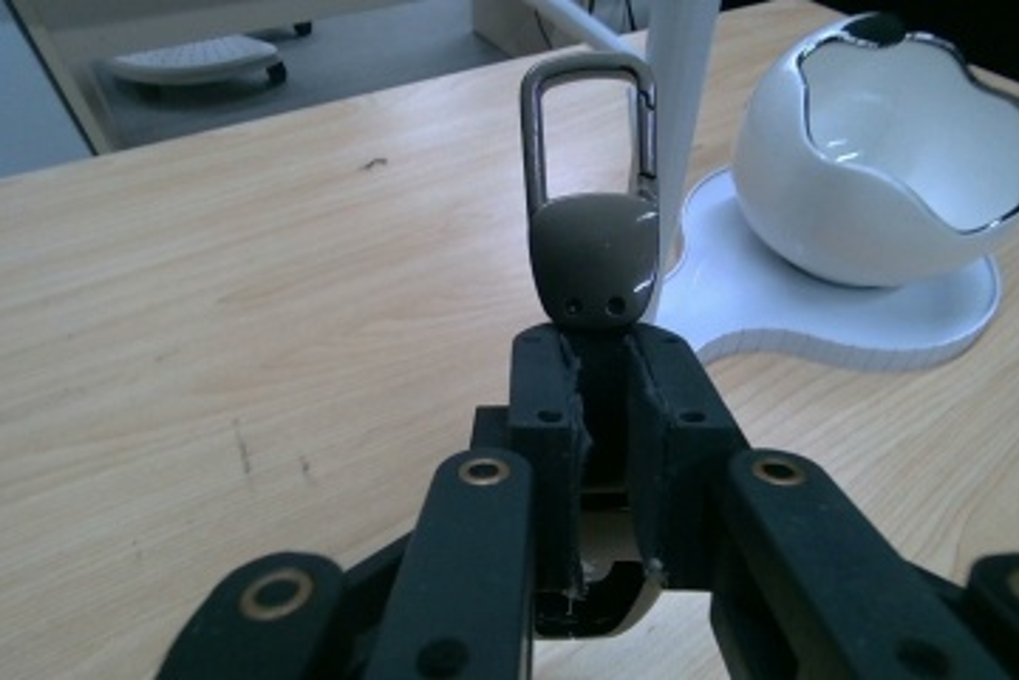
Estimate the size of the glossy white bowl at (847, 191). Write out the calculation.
Physical size ≈ 12.4 cm
Opposite edges: (767, 71), (988, 248)
Size in the image = √((988 - 767)² + (248 - 71)²) = 283 px
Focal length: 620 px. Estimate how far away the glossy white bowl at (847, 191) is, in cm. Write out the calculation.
Depth = focal length × physical size / size in the image = 620 × 12.4 / 283 = 27.2 cm
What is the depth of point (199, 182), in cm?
38.6
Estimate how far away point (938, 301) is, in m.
0.310
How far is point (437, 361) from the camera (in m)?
0.290
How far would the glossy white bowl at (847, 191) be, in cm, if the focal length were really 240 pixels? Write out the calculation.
Depth = focal length × physical size / size in the image = 240 × 12.4 / 283 = 10.5 cm
